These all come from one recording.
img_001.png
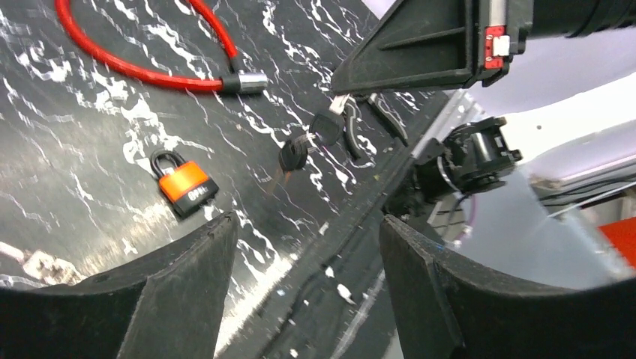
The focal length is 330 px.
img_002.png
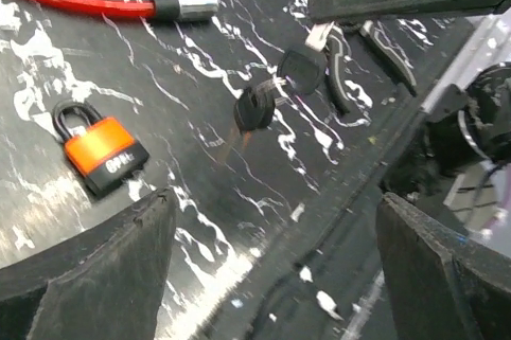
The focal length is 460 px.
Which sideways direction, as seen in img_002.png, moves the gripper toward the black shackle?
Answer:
left
